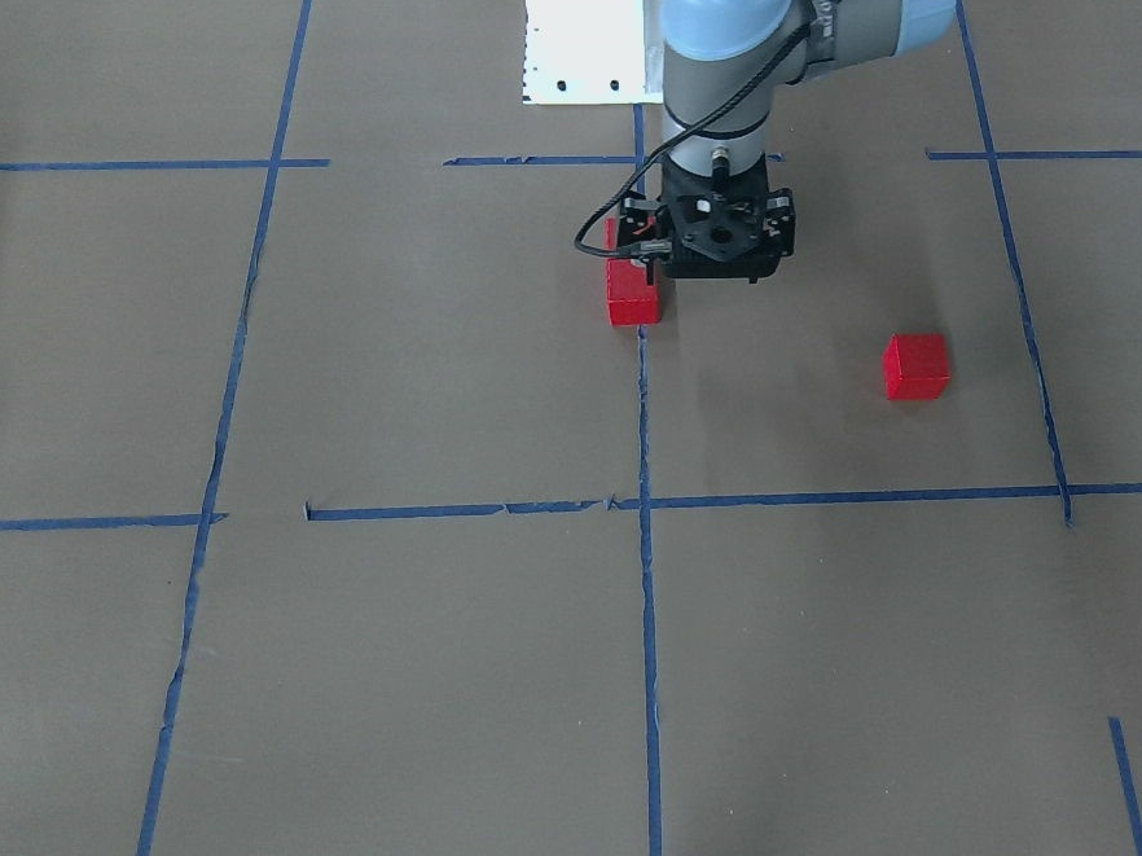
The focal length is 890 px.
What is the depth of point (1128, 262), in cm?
97.1
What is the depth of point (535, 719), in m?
0.75
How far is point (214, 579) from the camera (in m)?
0.79
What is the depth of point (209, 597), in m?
0.78
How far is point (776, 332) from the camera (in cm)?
92.0
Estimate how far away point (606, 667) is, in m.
0.78
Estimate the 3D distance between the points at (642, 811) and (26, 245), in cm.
83.7
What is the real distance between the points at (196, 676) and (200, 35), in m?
0.73
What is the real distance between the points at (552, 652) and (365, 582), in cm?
17.8
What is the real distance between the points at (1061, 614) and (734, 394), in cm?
36.2
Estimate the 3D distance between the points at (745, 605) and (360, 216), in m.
0.57
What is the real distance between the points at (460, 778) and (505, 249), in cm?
51.4
